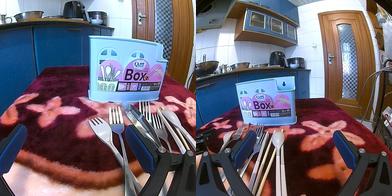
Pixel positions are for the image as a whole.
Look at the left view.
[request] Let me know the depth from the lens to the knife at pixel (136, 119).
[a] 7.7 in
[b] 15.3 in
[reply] [a]
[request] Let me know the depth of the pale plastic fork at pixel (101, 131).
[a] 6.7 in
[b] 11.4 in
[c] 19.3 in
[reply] [a]
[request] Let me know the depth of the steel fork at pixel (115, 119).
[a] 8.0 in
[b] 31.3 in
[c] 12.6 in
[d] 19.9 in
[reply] [a]
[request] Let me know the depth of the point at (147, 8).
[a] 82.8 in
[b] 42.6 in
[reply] [b]
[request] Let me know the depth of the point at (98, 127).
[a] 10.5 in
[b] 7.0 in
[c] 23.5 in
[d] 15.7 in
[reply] [b]
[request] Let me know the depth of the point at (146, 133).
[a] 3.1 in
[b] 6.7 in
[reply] [b]
